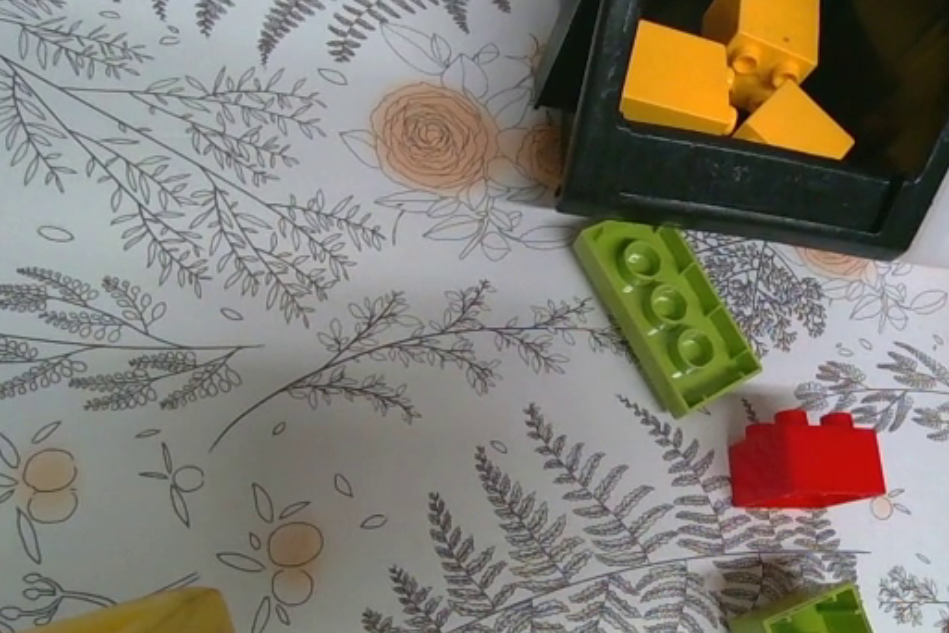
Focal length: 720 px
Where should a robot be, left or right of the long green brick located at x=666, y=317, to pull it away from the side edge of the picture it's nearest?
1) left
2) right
1) left
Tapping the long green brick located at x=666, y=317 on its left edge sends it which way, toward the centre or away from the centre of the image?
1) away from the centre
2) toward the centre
1) away from the centre
